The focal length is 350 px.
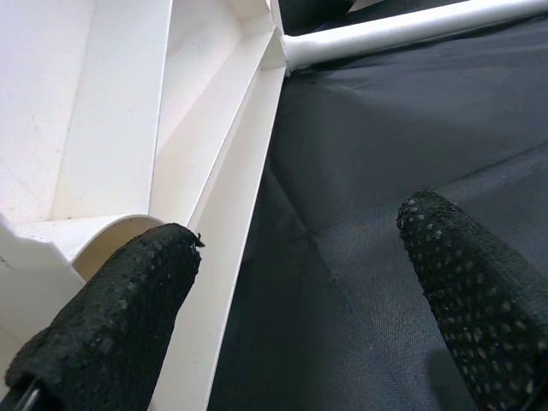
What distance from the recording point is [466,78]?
374mm

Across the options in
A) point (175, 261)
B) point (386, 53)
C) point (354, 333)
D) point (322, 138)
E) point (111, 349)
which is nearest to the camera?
point (111, 349)

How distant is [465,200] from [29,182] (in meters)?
0.23

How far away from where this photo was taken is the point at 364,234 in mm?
220

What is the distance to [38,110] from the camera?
129mm

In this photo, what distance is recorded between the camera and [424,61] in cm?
43.6

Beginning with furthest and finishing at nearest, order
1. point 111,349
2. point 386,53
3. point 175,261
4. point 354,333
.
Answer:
point 386,53 → point 354,333 → point 175,261 → point 111,349

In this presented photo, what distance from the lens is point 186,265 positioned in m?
0.09

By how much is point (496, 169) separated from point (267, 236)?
6.47 inches

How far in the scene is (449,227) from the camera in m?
0.08

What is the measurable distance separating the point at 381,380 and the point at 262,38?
12.15 inches

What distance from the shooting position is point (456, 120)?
307 mm

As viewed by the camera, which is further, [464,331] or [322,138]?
[322,138]

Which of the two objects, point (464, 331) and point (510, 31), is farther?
point (510, 31)

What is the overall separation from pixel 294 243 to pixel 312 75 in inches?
12.72

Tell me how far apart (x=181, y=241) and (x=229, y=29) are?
29.0 cm

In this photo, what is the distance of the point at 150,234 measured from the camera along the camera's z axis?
8.3 cm

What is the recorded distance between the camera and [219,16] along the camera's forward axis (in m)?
0.32

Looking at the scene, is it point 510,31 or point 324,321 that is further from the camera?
point 510,31

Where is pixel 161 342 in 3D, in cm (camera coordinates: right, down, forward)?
(-2.5, 3.0, 7.7)

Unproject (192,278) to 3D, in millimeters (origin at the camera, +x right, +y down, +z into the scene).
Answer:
(-23, 20, 95)

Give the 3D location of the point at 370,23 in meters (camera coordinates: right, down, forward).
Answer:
(0.124, -0.238, 0.459)

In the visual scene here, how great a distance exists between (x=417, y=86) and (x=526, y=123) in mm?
138
